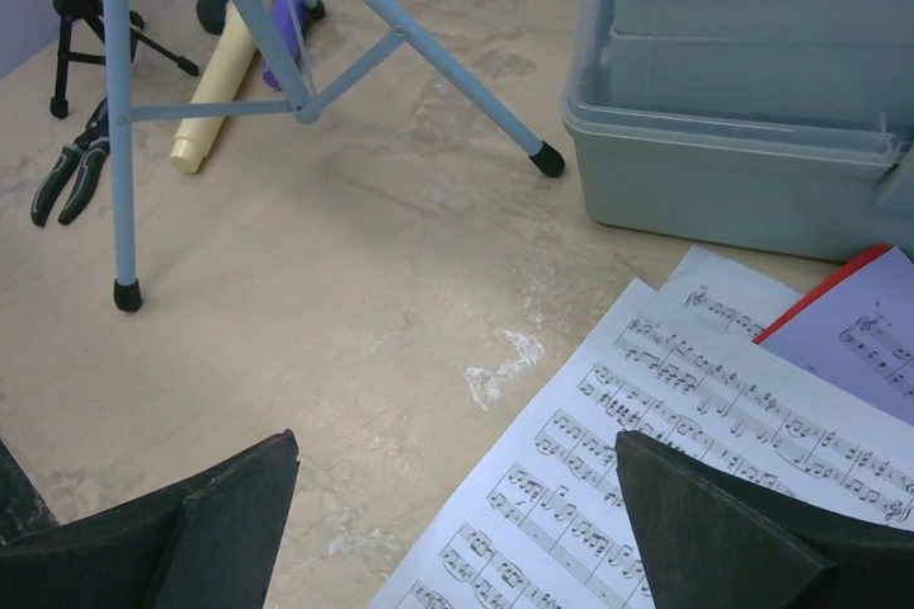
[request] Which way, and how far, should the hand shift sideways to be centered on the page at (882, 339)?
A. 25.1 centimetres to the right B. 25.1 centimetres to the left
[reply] A.
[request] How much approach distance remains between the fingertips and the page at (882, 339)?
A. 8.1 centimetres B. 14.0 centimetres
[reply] B.
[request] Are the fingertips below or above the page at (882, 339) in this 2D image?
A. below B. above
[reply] A.
